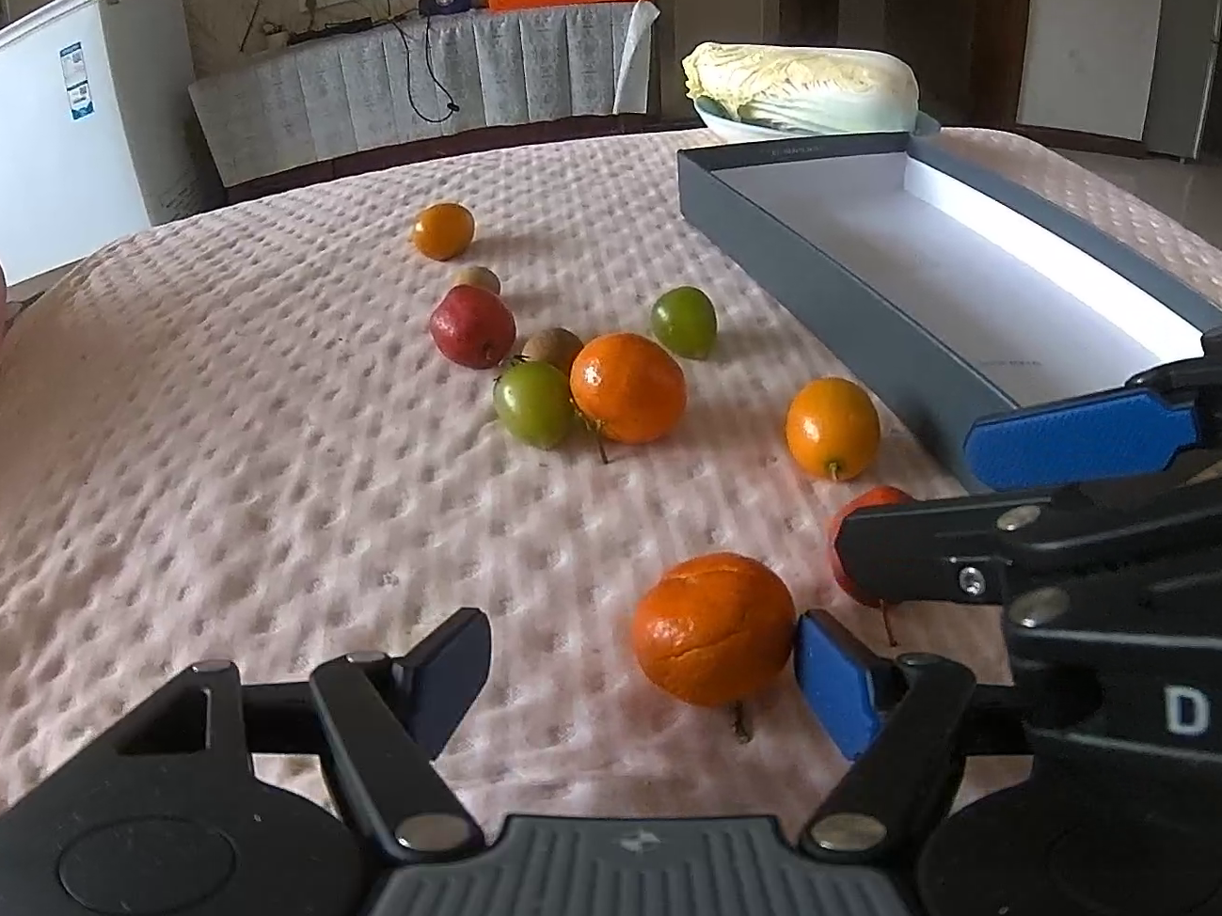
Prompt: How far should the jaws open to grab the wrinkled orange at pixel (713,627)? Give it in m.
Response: Looks like 0.036 meters.

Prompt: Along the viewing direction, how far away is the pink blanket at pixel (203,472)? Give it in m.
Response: Approximately 0.244 meters.

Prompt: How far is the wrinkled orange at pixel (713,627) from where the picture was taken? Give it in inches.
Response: Looks like 5.8 inches.

